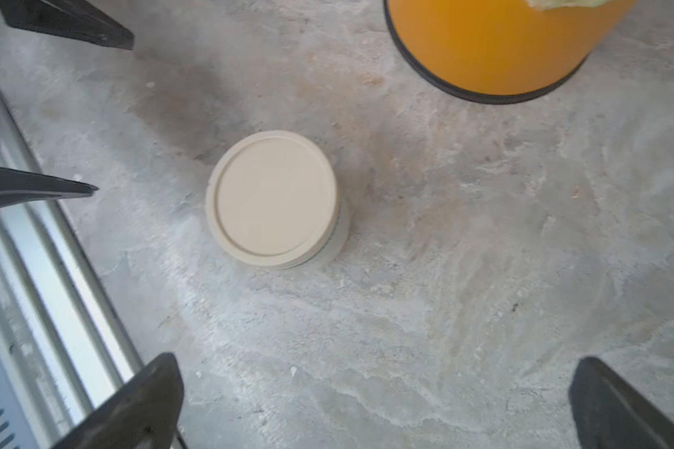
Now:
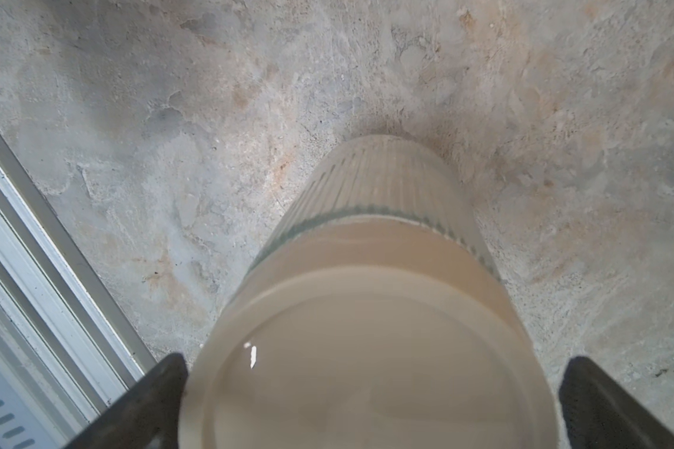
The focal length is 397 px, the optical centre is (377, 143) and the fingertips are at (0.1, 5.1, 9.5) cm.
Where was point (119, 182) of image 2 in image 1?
[150, 255]
